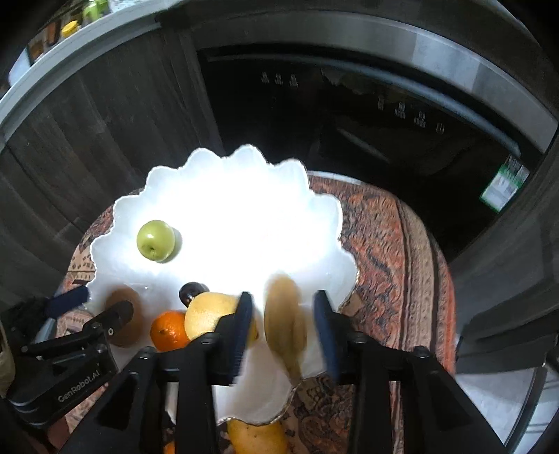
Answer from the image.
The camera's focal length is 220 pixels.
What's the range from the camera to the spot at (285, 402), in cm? 11.4 cm
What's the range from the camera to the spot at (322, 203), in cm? 18.8 cm
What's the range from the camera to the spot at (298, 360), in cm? 14.4 cm
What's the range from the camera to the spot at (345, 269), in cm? 15.7 cm
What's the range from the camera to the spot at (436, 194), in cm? 26.0 cm
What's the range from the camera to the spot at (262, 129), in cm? 38.7 cm
